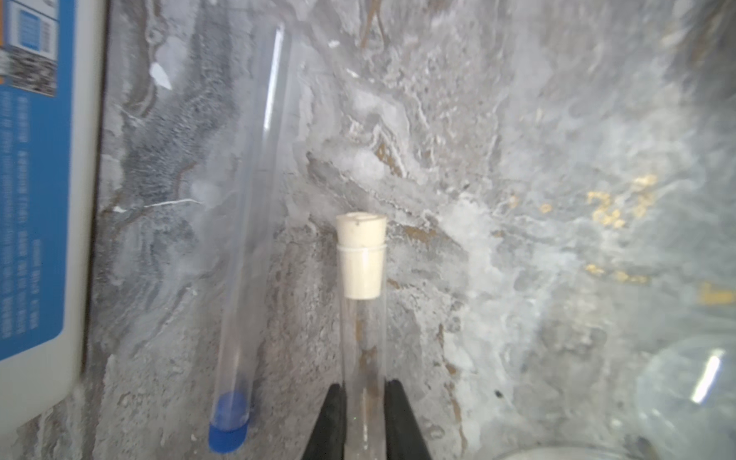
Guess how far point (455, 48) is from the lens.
0.090 meters
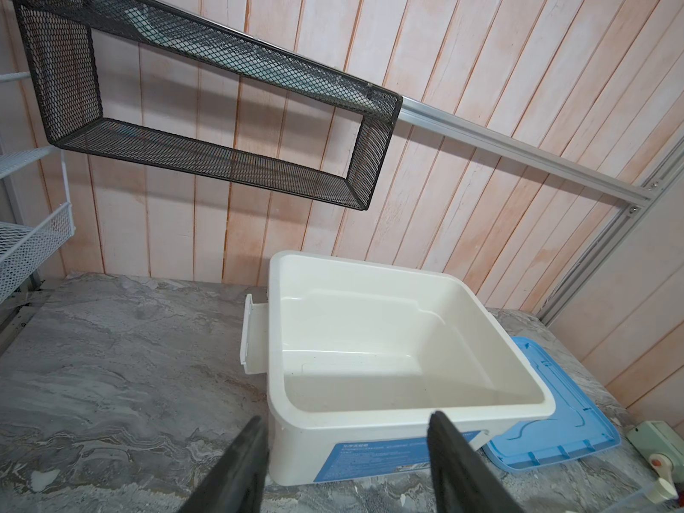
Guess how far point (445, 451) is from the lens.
0.075 meters
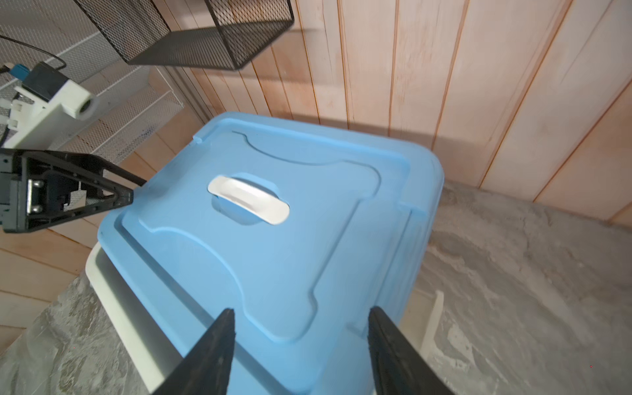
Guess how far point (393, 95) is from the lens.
0.328 meters
